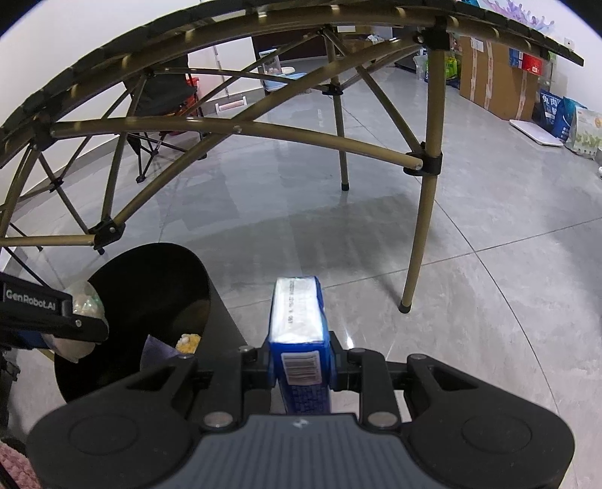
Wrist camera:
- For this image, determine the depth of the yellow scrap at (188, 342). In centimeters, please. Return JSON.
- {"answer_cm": 42}
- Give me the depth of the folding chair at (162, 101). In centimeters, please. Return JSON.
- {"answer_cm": 101}
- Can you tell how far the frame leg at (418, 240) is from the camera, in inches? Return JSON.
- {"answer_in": 15}
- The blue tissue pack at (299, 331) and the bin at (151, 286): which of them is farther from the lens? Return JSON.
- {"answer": "bin"}
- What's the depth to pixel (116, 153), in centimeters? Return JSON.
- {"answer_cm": 33}
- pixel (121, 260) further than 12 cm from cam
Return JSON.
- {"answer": true}
